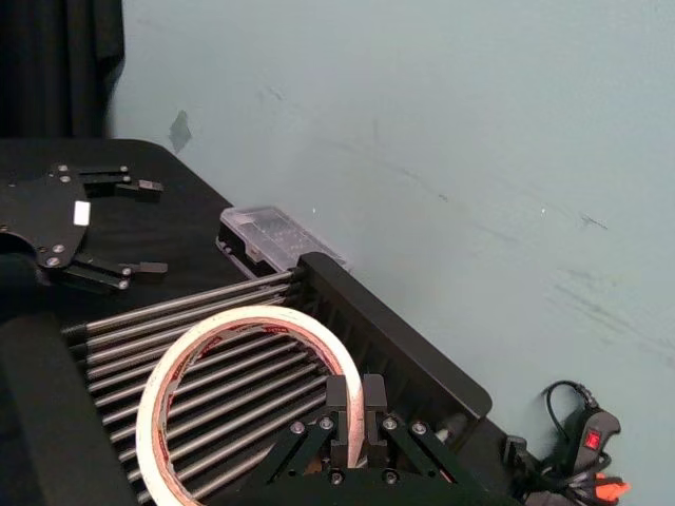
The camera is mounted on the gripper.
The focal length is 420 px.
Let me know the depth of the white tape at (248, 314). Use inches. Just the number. 7.4
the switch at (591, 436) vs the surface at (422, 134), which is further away surface at (422, 134)
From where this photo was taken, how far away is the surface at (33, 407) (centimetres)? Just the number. 21.2
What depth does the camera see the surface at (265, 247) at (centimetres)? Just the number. 48.4
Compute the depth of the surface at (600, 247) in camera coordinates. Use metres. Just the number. 0.320
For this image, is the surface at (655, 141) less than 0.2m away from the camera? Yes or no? no
